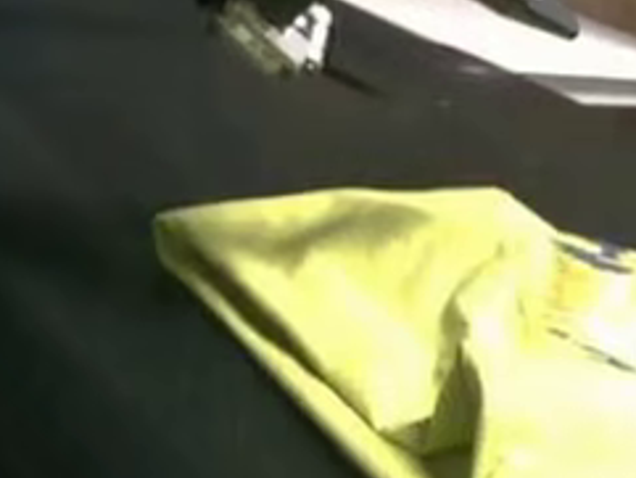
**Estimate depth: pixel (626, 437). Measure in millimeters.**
249 millimeters

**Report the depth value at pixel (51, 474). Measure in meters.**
0.270 meters

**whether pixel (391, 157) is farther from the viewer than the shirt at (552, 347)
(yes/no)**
Yes

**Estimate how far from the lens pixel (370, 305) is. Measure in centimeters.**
33.2 centimeters

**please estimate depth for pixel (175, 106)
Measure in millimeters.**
607 millimeters

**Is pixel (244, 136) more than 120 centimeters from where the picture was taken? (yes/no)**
No

